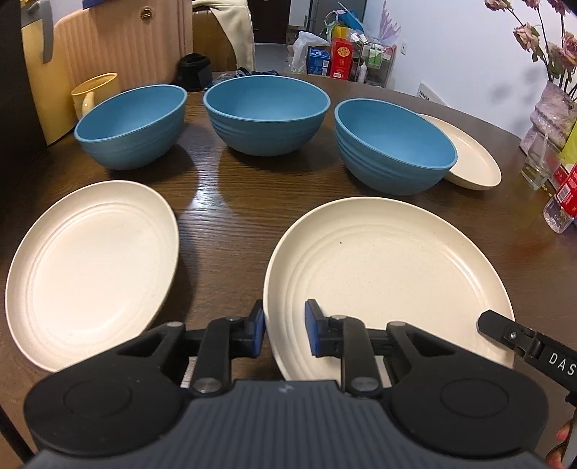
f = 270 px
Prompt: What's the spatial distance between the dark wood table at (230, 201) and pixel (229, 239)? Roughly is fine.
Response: Roughly 49 millimeters

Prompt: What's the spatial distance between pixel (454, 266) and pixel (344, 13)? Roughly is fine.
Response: Roughly 2722 millimeters

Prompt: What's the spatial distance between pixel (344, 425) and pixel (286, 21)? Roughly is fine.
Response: Roughly 5008 millimeters

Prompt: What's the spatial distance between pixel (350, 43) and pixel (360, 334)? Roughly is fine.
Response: Roughly 2075 millimeters

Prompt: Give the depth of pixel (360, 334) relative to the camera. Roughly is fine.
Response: Roughly 91 millimeters

